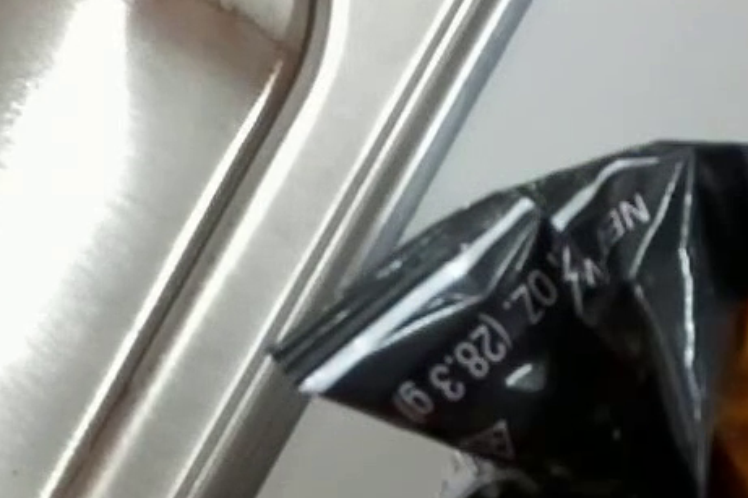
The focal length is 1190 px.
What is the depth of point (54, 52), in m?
0.347
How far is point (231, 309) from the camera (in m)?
0.233
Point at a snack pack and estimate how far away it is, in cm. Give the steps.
Position in the image: (696, 294)
Edges: (676, 477), (724, 144)
Span in pixels = √((724 - 676)² + (477 - 144)²) = 336 px
Physical span ≈ 4.1 cm
Depth = focal length × physical span / span in pixels = 1190 × 4.1 / 336 = 14.5 cm
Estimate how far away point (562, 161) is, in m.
0.240
